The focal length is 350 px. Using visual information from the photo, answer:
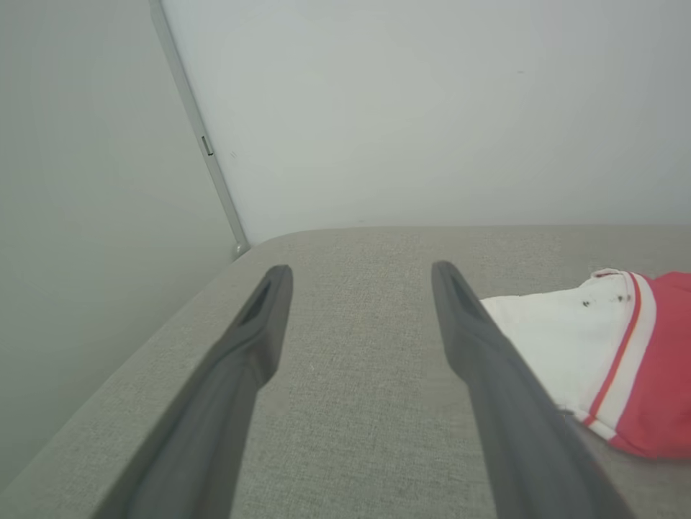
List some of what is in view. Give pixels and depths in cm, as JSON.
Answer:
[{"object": "metal strip", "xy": [201, 137], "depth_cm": 69.6}]

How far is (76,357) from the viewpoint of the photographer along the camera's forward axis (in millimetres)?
506

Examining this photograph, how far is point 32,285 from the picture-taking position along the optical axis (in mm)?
456

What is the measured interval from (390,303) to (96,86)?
52.5cm

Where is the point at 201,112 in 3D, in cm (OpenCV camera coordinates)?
(-27.2, -28.1, 68.8)

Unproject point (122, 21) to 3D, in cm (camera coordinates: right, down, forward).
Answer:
(-33.9, -36.0, 54.0)

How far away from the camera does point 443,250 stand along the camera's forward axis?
15.02 inches

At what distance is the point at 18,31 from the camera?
0.42m

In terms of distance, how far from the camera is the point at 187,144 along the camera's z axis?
0.67m

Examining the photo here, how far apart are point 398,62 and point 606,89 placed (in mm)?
296

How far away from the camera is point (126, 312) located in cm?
57.6

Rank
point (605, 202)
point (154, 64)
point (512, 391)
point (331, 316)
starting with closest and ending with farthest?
point (512, 391) → point (331, 316) → point (605, 202) → point (154, 64)

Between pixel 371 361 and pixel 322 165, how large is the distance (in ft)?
1.54

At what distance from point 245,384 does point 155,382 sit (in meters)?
0.29

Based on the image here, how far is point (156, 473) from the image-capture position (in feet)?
0.19

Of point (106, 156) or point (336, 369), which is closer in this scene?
point (336, 369)

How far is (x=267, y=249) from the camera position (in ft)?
1.64

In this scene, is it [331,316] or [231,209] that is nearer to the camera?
[331,316]
